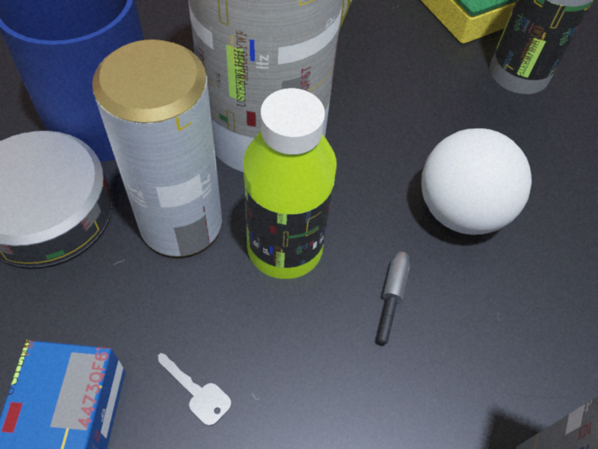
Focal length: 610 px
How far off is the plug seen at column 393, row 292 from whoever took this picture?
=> Roughly 0.368 m from the viewpoint.
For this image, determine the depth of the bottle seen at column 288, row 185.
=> Approximately 0.304 m.
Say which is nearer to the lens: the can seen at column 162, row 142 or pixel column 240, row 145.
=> That would be the can seen at column 162, row 142.
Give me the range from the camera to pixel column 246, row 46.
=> Depth: 0.327 m.
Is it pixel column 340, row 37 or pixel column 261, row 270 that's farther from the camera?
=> Pixel column 340, row 37 is the more distant one.
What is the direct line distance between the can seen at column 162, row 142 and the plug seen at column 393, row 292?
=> Close to 0.165 m.
